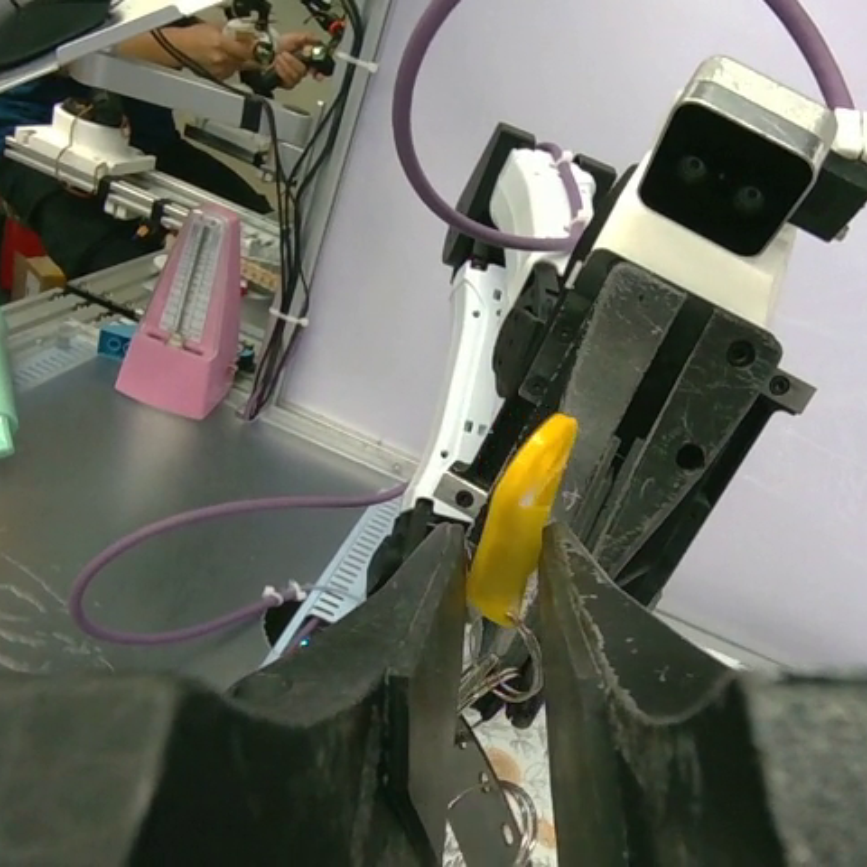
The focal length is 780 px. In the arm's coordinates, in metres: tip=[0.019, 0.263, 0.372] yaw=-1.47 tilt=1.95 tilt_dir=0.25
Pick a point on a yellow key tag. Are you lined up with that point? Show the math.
Yellow key tag: pixel (521, 501)
Spot straight below the gripper: below the image
Offset right in the image ~ -0.001 m
Offset up in the image ~ -0.007 m (measured parallel to the ground, though from here the point appears above the landing spot)
Image right, in the arm's axes = (cos(yaw), sin(yaw)) = (cos(-1.47), sin(-1.47)) = (0.101, -0.995)
Image up, in the arm's axes = (-sin(yaw), cos(yaw)) = (0.995, 0.101)
Move = offset right * image right + offset up * image up = -0.001 * (0.101, -0.995) + (-0.007) * (0.995, 0.101) = (-0.007, 0.000) m
Target = tip + move = (0.019, 0.263) + (-0.007, 0.000) = (0.012, 0.263) m
Distance to move = sqrt((-0.007)**2 + 0.000**2) = 0.007 m
Lined up (within 0.02 m)? 0.007 < 0.02, so yes
